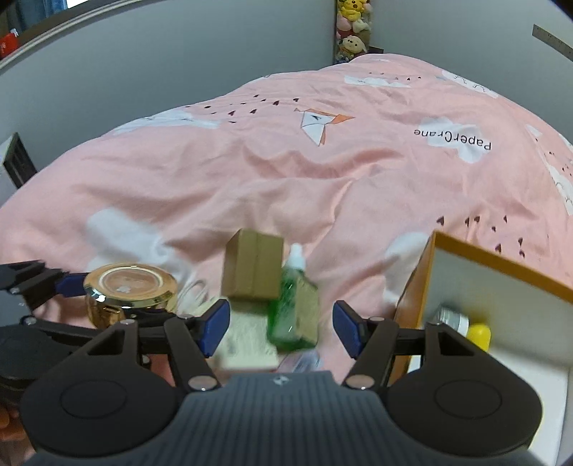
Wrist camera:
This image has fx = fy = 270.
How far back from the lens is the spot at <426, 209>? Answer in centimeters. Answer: approx. 28.7 cm
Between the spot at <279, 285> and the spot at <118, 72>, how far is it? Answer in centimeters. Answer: approx. 117.7 cm
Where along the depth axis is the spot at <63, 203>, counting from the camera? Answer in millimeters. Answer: approx. 197 mm
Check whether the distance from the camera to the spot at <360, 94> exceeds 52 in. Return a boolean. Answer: false
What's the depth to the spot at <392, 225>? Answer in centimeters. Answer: approx. 28.4 cm
